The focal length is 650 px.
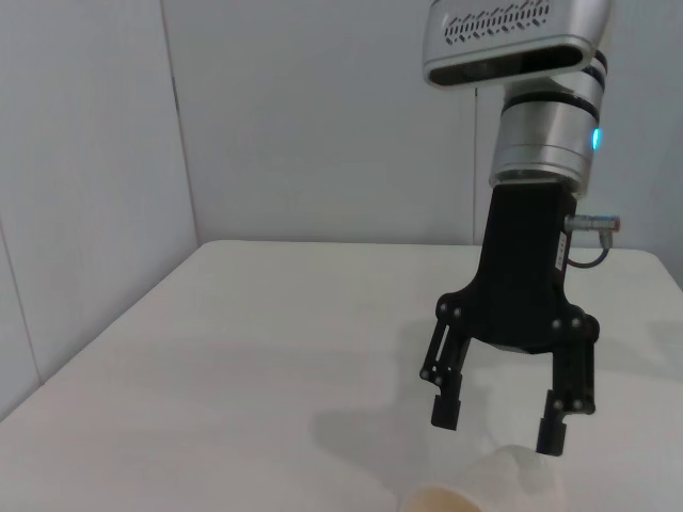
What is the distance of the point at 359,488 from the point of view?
17.41 inches

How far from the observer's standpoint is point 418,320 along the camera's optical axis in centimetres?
67.6

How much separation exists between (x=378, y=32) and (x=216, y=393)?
480 millimetres

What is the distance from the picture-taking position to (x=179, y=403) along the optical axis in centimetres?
54.4

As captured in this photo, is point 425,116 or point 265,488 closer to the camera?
point 265,488

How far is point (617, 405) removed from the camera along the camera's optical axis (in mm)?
527

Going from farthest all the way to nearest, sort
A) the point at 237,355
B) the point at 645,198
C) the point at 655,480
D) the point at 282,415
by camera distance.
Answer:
the point at 645,198, the point at 237,355, the point at 282,415, the point at 655,480

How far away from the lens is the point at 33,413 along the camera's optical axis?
53.7 cm

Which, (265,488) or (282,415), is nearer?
(265,488)

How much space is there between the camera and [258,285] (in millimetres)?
776

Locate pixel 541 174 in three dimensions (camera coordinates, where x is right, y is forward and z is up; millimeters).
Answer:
(117, 370, 48)

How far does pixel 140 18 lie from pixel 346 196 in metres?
0.333

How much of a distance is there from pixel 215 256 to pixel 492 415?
18.52 inches

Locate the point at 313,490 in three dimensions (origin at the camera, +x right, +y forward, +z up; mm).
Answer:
(-14, 441, -157)

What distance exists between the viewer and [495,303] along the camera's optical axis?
0.361 meters

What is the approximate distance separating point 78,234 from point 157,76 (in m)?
0.264

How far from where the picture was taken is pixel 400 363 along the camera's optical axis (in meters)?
0.595
